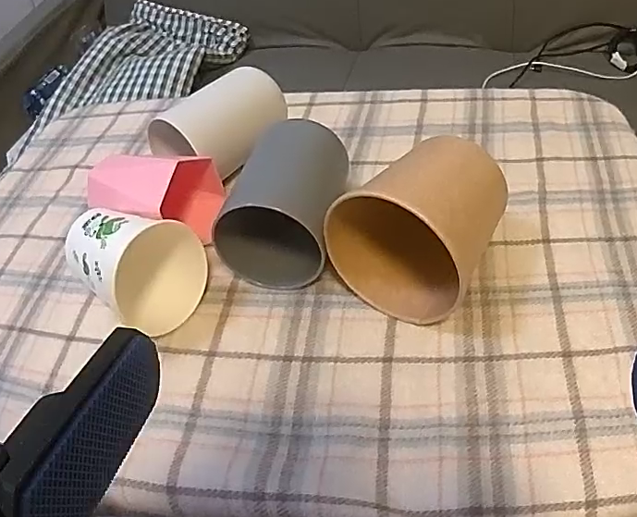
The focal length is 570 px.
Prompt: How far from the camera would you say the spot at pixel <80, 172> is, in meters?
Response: 0.496

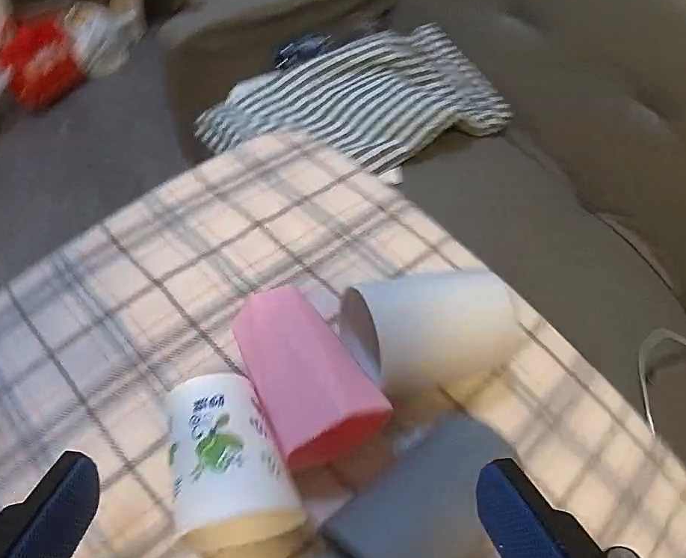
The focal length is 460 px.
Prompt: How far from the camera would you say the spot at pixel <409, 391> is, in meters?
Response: 0.267

